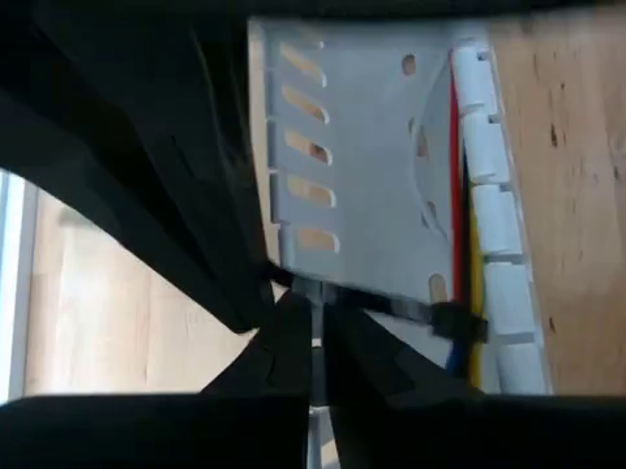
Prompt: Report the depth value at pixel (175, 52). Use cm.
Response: 7.1 cm

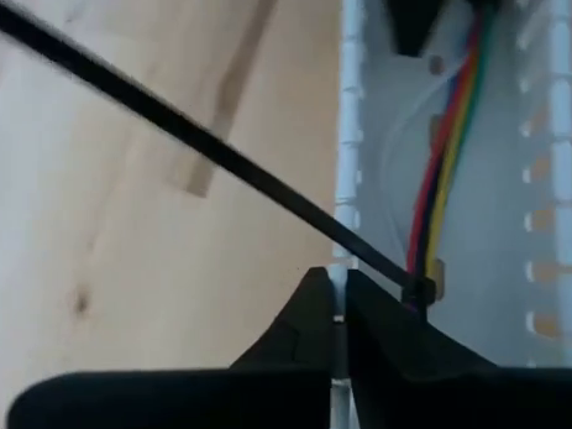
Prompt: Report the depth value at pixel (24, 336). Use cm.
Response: 17.8 cm

